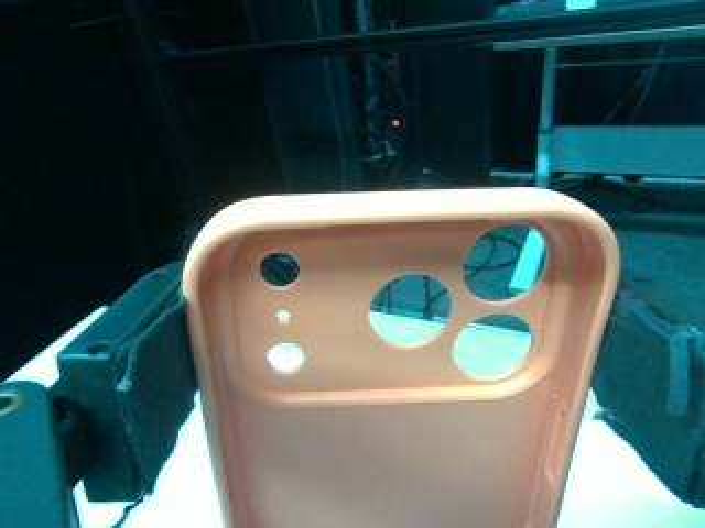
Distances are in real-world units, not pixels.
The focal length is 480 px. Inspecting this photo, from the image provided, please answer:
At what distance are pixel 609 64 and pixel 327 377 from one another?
173.2cm

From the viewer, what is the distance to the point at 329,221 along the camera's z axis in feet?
0.258

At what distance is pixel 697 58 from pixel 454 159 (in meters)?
0.787

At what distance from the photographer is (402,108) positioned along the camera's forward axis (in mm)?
1970

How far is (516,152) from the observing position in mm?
1891

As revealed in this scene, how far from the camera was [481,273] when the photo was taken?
159.0 centimetres

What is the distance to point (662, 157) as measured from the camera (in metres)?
1.449

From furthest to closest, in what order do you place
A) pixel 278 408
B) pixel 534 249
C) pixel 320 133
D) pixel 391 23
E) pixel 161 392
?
1. pixel 391 23
2. pixel 534 249
3. pixel 320 133
4. pixel 278 408
5. pixel 161 392

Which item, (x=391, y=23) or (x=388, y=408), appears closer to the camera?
(x=388, y=408)

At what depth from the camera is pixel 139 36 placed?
121.4cm

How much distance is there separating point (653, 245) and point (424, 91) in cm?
98.7

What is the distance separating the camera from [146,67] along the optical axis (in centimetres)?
126.6

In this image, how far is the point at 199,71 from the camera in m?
1.317

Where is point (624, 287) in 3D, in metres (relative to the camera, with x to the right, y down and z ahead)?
(0.047, 0.004, 0.084)

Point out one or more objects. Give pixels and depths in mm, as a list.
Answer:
- phone case (395, 372): 97 mm

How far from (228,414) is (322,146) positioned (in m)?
1.396

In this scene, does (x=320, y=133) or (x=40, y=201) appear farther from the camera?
(x=320, y=133)

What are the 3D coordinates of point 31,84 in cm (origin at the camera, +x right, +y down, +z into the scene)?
(-71.9, -40.3, 105.0)
